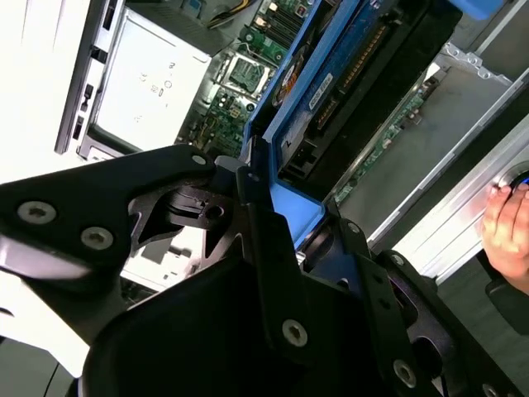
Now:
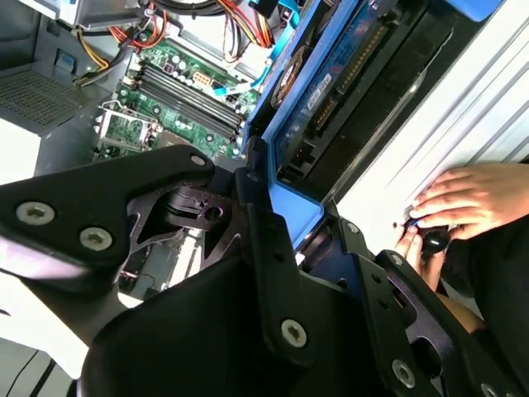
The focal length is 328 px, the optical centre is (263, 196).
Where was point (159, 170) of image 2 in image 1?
on the gripper
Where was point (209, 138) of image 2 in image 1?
hidden
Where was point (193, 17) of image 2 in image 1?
out of view
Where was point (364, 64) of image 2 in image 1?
moved
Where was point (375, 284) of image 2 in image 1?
on the gripper
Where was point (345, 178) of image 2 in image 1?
moved
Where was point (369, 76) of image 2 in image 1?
moved
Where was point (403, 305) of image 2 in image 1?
on the gripper
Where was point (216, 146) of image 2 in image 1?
hidden
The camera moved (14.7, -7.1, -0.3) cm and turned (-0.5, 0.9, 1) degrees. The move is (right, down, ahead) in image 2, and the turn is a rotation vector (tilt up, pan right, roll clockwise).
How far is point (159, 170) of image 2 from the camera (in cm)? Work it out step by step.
In image 1: it moves with the camera, so can't triangulate
Estimated depth ≈ 9.5 cm
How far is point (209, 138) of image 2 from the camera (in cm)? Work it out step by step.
In image 1: hidden, so can't triangulate
Estimated depth ≈ 43.4 cm
